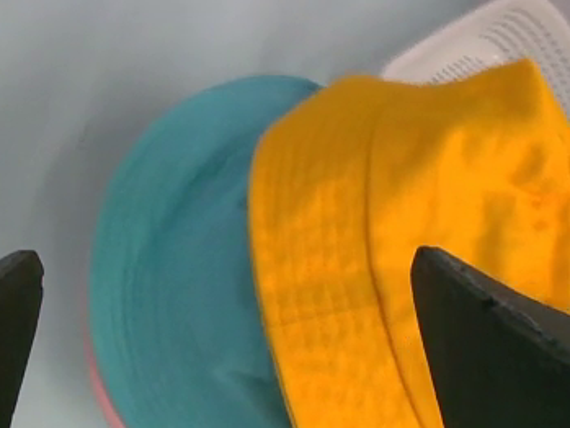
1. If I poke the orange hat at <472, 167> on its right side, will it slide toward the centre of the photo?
yes
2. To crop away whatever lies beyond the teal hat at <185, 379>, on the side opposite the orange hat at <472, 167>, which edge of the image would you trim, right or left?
left
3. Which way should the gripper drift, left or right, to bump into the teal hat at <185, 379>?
left
